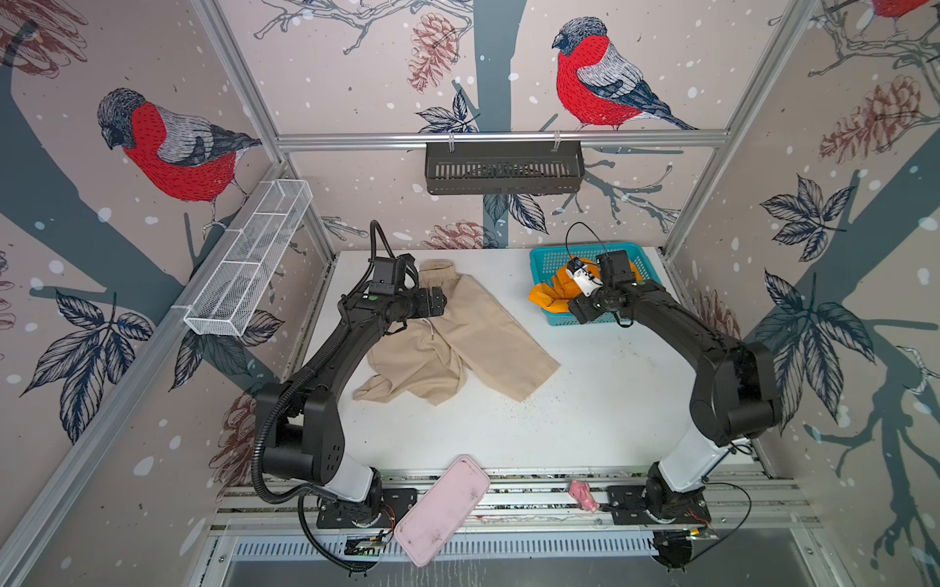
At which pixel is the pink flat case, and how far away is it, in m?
(429, 528), 0.694 m
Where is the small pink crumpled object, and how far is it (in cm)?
(580, 491), 73.3 cm
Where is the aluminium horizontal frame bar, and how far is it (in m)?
(504, 140), 0.921 m
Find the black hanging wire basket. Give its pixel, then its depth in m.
(449, 171), 0.951 m
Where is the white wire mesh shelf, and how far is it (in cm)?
(223, 304), 70.6 cm
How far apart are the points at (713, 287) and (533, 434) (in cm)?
67.3
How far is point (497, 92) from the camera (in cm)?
89.0
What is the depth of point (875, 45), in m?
0.594
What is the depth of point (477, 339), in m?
0.991
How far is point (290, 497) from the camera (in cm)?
44.2
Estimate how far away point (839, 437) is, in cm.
66.5
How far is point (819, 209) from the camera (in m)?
0.689
